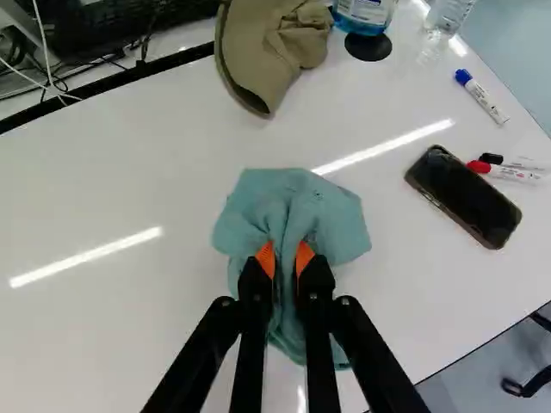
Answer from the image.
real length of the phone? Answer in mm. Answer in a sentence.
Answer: The longest side of the phone is approximately 159mm.
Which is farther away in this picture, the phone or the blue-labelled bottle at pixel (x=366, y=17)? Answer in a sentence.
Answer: Of the two, the phone and the blue-labelled bottle at pixel (x=366, y=17), the farther is the blue-labelled bottle.
